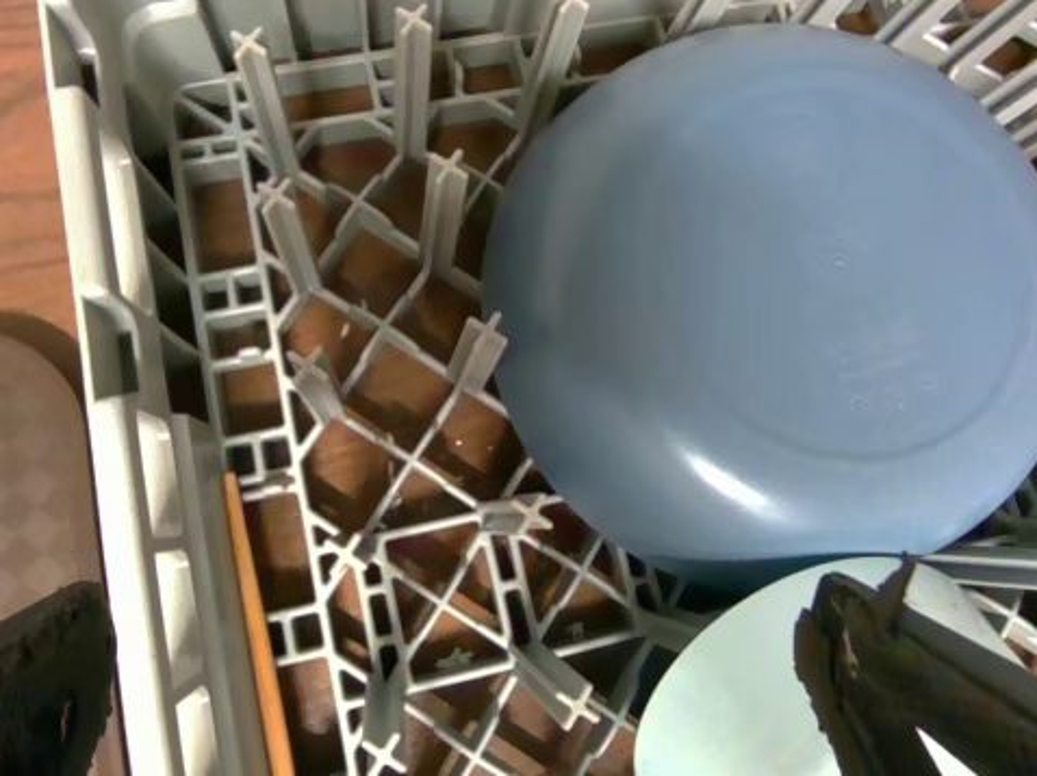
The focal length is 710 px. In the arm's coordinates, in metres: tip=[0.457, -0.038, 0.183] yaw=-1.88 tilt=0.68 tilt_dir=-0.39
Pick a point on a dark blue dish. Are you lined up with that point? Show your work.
Dark blue dish: at (777, 278)
Spot straight below the gripper: (417, 591)
Error right in the picture ≈ 0.100 m
Error up in the picture ≈ 0.090 m
Picture right, in the arm's axes = (cos(yaw), sin(yaw)) = (cos(-1.88), sin(-1.88)) = (-0.304, -0.953)
Picture up, in the arm's axes = (-sin(yaw), cos(yaw)) = (0.953, -0.304)
Move = error right * picture right + error up * picture up = 0.100 * (-0.304, -0.953) + 0.090 * (0.953, -0.304) = (0.055, -0.123) m
Target = tip + move = (0.457, -0.038) + (0.055, -0.123) = (0.512, -0.161) m
Length of the move = sqrt(0.055^2 + (-0.123)^2) = 0.135 m
Lined up (within 0.02 m)? 0.135 >= 0.02, so no
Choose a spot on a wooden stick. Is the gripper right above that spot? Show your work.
Wooden stick: at (257, 625)
Spot straight below the gripper: (417, 591)
Error right in the picture ≈ -0.057 m
Error up in the picture ≈ -0.012 m
Picture right, in the arm's axes = (cos(yaw), sin(yaw)) = (cos(-1.88), sin(-1.88)) = (-0.304, -0.953)
Picture up, in the arm's axes = (-sin(yaw), cos(yaw)) = (0.953, -0.304)
Move = error right * picture right + error up * picture up = -0.057 * (-0.304, -0.953) + (-0.012) * (0.953, -0.304) = (0.006, 0.058) m
Target = tip + move = (0.457, -0.038) + (0.006, 0.058) = (0.463, 0.020) m
Length of the move = sqrt(0.006^2 + 0.058^2) = 0.058 m
Lined up (within 0.02 m)? 0.058 >= 0.02, so no
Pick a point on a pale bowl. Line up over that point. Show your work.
Pale bowl: at (766, 690)
Spot straight below the gripper: (417, 591)
Error right in the picture ≈ 0.090 m
Error up in the picture ≈ -0.022 m
Picture right, in the arm's axes = (cos(yaw), sin(yaw)) = (cos(-1.88), sin(-1.88)) = (-0.304, -0.953)
Picture up, in the arm's axes = (-sin(yaw), cos(yaw)) = (0.953, -0.304)
Move = error right * picture right + error up * picture up = 0.090 * (-0.304, -0.953) + (-0.022) * (0.953, -0.304) = (-0.048, -0.079) m
Target = tip + move = (0.457, -0.038) + (-0.048, -0.079) = (0.409, -0.117) m
Length of the move = sqrt((-0.048)^2 + (-0.079)^2) = 0.092 m
Lined up to begin with (within 0.02 m)? 0.092 >= 0.02, so no
